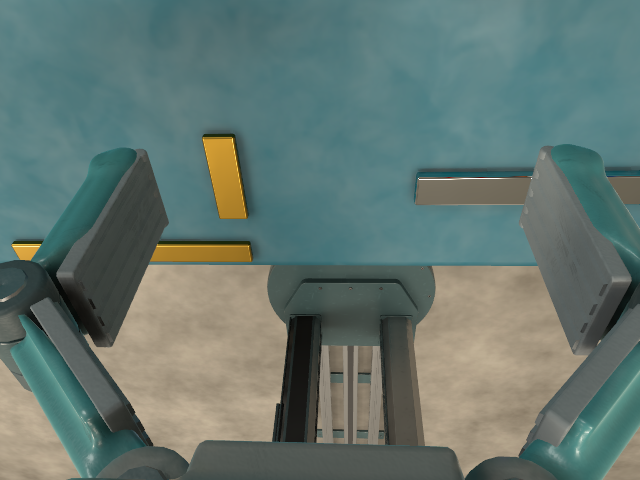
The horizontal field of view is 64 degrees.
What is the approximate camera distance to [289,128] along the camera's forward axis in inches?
15.09

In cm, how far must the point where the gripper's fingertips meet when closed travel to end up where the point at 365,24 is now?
23.2

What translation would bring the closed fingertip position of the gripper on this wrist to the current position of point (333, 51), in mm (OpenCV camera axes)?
(4, -111, 207)

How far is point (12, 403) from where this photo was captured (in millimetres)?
2273

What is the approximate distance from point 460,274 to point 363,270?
471 millimetres

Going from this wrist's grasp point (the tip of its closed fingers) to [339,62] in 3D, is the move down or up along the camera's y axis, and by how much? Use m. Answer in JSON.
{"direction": "up", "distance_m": 0.105}

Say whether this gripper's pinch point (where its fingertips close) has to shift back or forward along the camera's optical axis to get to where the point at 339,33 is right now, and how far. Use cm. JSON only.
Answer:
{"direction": "forward", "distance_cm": 19.9}

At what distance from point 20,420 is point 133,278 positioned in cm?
274.2

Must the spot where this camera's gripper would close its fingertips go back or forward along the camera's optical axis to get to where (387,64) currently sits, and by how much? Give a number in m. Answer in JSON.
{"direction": "forward", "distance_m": 0.212}

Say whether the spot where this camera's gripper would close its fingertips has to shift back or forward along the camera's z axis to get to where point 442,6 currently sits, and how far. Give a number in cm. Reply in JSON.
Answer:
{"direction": "forward", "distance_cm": 18.5}

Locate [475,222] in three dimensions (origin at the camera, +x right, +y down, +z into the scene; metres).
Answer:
(0.131, -0.015, 0.436)

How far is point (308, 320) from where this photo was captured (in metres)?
1.36

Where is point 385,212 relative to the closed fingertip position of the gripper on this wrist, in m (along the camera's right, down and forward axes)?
(0.050, -0.008, 0.297)

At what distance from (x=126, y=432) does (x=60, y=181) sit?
39.9cm

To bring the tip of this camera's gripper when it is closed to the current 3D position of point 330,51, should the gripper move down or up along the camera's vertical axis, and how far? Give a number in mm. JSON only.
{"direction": "up", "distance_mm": 111}

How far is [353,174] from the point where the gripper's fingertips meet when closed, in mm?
276

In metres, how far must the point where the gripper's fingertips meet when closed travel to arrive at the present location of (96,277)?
0.06

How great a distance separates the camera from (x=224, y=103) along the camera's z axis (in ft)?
1.22

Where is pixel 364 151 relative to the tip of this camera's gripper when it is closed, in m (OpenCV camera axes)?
(0.029, -0.053, 0.258)

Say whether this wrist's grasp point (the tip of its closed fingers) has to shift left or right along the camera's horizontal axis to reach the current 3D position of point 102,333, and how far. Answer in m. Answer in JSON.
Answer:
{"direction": "left", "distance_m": 0.052}
